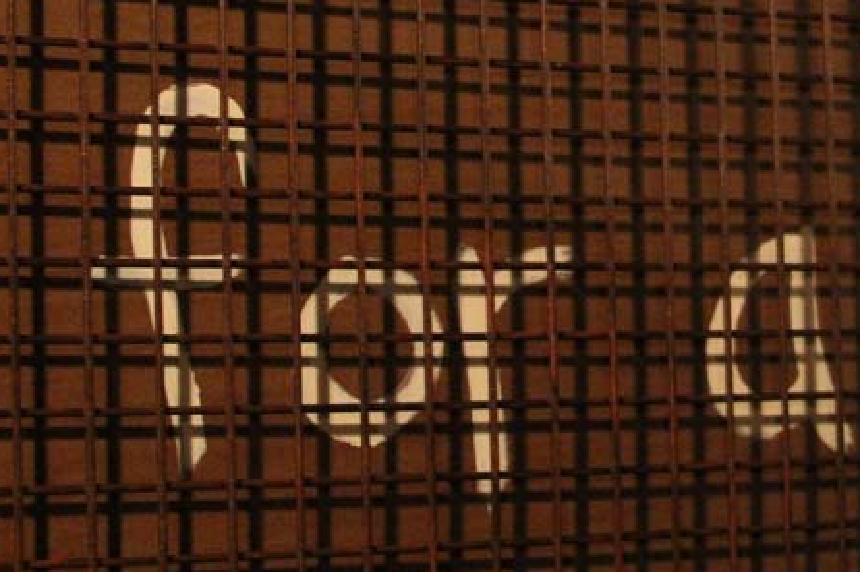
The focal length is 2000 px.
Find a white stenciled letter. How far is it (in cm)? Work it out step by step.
Location: (163, 259)
Edge pixels: (182, 85), (182, 470)
Span in pixels = 470 - 85 = 385 px
Physical span ≈ 17.6 cm
Distance from the camera = focal length × physical span / span in pixels = 2000 × 17.6 / 385 = 91.4 cm
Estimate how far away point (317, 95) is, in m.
0.947
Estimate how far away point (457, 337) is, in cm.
94.8
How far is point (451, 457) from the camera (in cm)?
96.0
